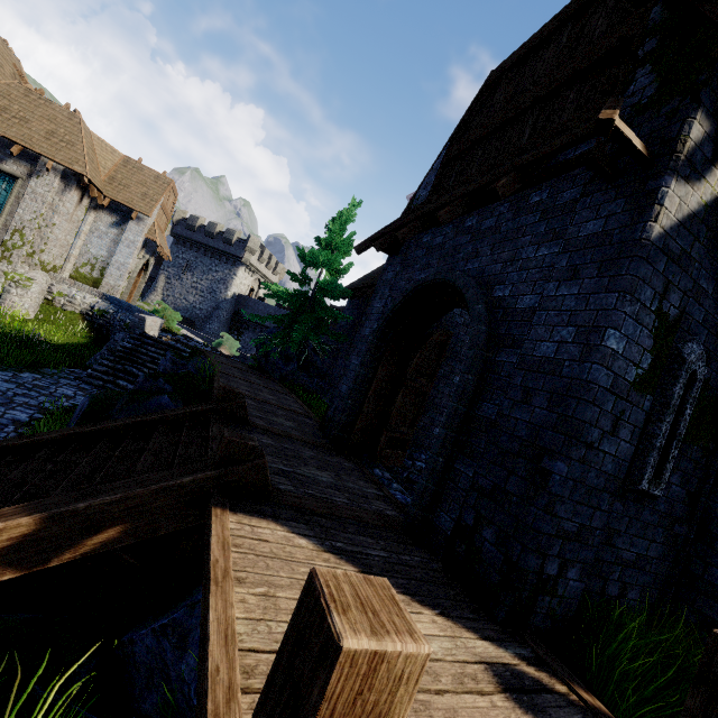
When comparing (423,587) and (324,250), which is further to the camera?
(324,250)

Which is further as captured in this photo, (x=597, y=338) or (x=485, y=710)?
(x=597, y=338)

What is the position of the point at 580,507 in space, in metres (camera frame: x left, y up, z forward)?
(-2.17, -1.46, 3.52)

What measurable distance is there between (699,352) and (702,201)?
1.67 meters

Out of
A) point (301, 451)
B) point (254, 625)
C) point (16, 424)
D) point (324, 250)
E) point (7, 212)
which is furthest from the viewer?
point (7, 212)

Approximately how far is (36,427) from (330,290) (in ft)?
38.5

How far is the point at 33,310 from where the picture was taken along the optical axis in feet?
60.2

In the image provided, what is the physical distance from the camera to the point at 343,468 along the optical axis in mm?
6488

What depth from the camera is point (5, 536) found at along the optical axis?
3.12m

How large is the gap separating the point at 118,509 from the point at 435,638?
304cm

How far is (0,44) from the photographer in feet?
67.4

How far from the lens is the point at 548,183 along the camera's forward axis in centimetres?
504

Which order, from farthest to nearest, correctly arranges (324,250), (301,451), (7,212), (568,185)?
(7,212) → (324,250) → (301,451) → (568,185)

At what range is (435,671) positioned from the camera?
2.44 metres

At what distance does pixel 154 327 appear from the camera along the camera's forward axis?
16281mm

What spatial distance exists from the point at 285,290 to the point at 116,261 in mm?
12915

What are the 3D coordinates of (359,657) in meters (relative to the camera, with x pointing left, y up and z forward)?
(0.00, -0.84, 1.00)

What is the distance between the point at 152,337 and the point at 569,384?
15748mm

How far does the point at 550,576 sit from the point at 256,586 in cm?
278

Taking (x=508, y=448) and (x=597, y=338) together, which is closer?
(x=597, y=338)

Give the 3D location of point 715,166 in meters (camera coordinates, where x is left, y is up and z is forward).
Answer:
(-3.69, 1.99, 3.72)

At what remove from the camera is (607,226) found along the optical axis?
3.88 meters

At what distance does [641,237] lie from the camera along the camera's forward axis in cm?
350
